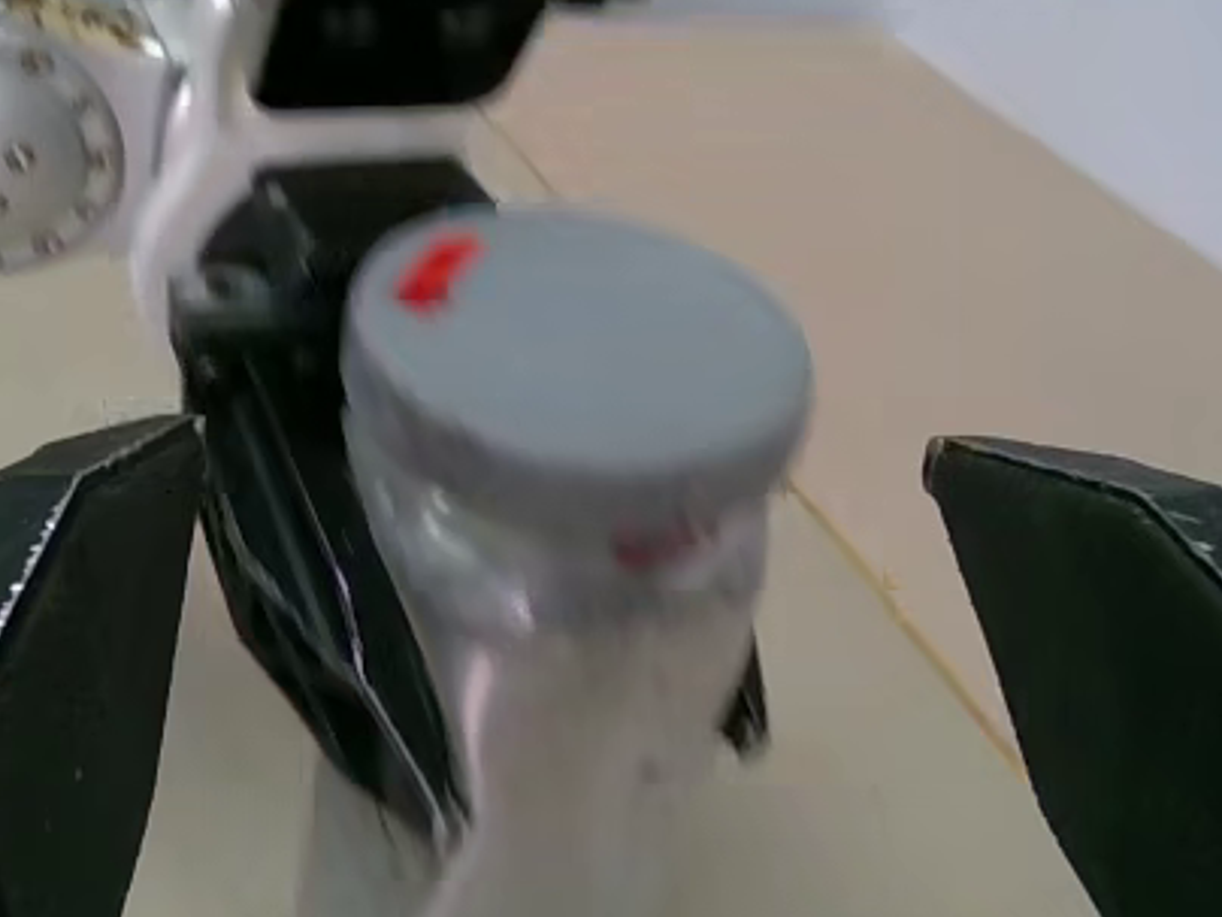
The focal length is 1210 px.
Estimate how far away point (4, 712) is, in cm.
6.3
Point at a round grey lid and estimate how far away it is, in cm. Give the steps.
Location: (567, 364)
Endpoints: (348, 315), (803, 429)
Apparent size = √((803 - 348)² + (429 - 315)²) = 469 px
Physical size ≈ 4.9 cm
Depth = focal length × physical size / apparent size = 1210 × 4.9 / 469 = 12.6 cm
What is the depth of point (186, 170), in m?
0.18
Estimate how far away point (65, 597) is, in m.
0.07
